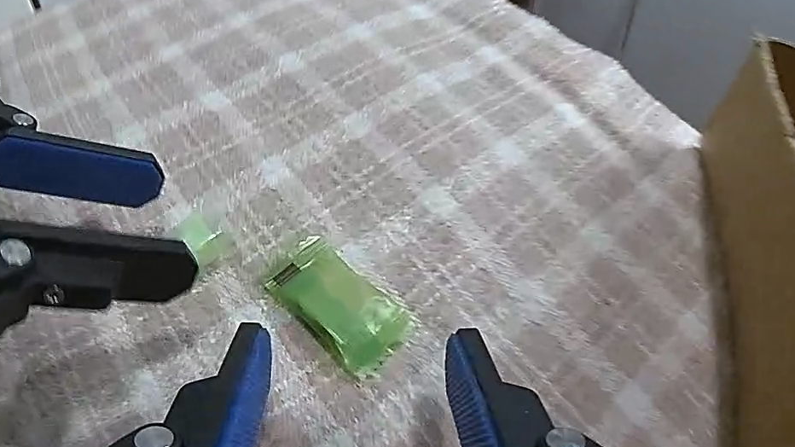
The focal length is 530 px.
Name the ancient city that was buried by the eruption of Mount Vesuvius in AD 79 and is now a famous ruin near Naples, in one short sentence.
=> The city was Pompeii.
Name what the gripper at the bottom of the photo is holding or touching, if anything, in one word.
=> Nothing
Judging from the image, how far is the small candy at x=205, y=240 from the larger green packet at x=341, y=304? Give it in meters. A rough figure will do. Number only.
=> 0.05
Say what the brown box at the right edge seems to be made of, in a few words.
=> Brown cardboard
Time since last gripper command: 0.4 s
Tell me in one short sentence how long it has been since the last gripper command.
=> It has been 0.4 s since the last gripper command.
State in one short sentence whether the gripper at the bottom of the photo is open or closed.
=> The gripper is open.
